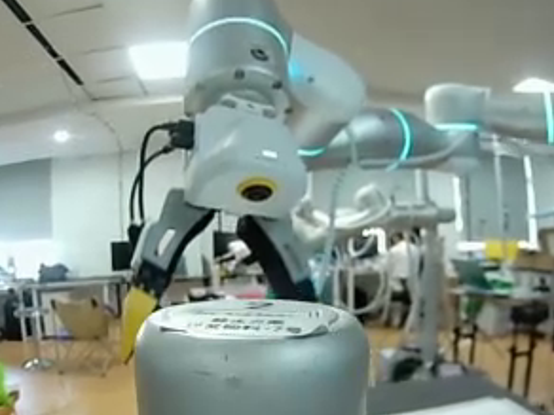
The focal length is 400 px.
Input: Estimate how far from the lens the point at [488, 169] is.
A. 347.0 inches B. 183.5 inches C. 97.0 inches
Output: B. 183.5 inches
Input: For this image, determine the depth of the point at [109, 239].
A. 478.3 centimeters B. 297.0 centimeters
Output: A. 478.3 centimeters
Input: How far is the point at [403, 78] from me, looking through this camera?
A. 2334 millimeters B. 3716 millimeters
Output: B. 3716 millimeters
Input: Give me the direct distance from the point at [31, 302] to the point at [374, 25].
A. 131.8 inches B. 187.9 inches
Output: B. 187.9 inches
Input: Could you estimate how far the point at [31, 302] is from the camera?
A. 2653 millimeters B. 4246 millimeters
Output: B. 4246 millimeters
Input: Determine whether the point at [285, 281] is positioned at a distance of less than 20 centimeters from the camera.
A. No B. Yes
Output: A. No
